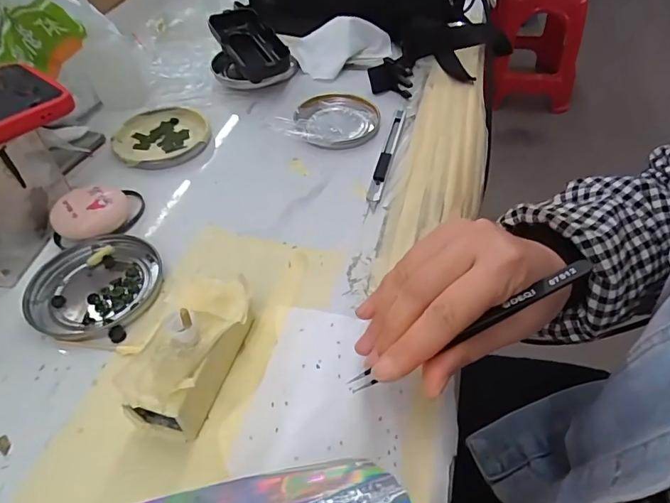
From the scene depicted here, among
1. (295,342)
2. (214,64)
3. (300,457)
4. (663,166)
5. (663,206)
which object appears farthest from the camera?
(214,64)

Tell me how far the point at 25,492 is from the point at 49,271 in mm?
139

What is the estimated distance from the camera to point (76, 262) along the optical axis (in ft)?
1.08

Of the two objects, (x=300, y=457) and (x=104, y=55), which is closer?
(x=300, y=457)

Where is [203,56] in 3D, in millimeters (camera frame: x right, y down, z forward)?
(-152, -229, 537)

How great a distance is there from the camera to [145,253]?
13.04 inches

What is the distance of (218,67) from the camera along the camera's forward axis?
495 mm

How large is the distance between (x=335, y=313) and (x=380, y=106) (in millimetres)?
234

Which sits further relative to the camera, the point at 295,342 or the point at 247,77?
the point at 247,77

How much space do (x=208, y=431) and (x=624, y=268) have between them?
0.841 ft

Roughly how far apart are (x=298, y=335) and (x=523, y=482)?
0.24 meters

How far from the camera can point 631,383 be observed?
0.24m

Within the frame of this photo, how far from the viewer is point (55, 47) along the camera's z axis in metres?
0.42

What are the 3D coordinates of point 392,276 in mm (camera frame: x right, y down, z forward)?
(33, 14, 247)

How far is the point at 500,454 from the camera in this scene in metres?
0.39

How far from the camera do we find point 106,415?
256 millimetres

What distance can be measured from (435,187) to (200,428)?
23.4cm

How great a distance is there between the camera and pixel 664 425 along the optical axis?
0.21 metres

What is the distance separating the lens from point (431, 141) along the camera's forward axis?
1.296 feet

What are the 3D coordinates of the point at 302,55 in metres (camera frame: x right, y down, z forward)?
(-0.035, -0.222, 0.508)

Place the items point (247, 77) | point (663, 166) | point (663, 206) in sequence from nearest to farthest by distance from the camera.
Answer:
1. point (663, 206)
2. point (663, 166)
3. point (247, 77)

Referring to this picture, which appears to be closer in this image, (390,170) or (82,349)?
(82,349)

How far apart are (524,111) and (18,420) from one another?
5.953 feet
